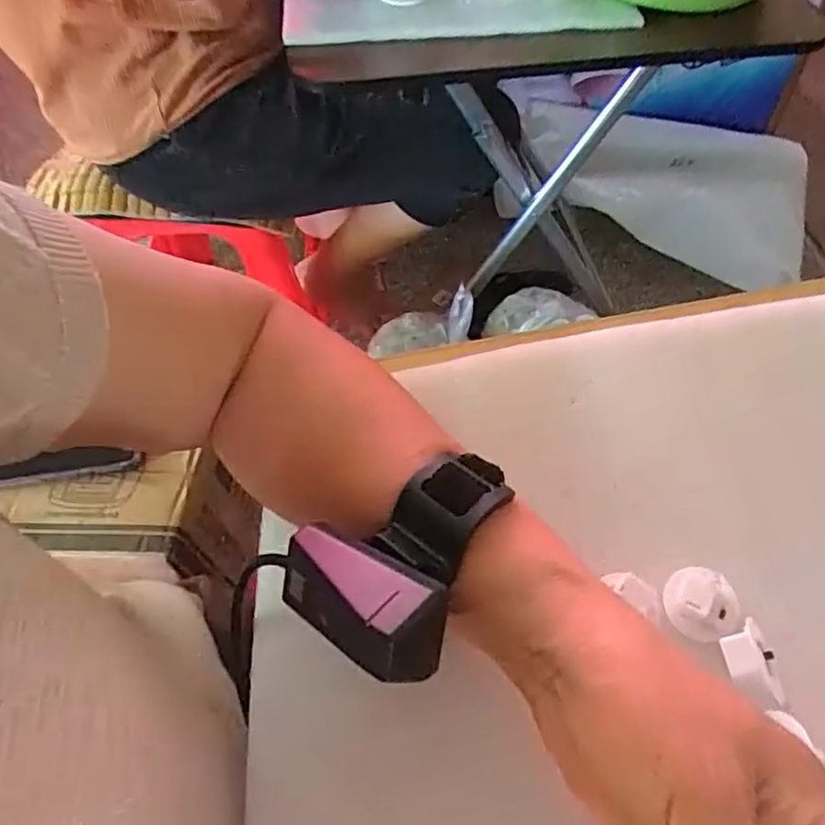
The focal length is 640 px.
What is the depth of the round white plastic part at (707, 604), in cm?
28.7
